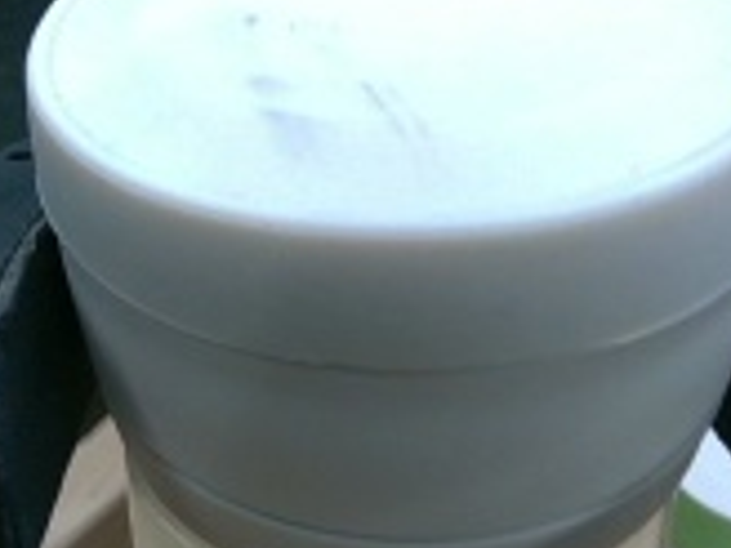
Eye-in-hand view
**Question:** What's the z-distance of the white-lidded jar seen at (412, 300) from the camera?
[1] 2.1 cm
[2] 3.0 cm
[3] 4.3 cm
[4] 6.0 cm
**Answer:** 4

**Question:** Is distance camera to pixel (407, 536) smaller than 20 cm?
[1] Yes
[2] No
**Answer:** 1

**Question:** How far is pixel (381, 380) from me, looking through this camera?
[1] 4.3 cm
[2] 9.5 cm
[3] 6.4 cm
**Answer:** 3

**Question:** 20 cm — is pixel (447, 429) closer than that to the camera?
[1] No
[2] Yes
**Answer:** 2

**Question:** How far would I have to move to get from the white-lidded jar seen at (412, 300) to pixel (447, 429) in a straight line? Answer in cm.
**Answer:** 1.2 cm

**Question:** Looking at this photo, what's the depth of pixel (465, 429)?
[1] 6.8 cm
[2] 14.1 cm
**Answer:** 1

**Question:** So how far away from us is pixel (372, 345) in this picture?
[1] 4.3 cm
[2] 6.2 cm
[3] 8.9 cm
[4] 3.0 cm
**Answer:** 2

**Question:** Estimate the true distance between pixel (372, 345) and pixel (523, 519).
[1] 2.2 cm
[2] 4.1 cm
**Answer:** 1

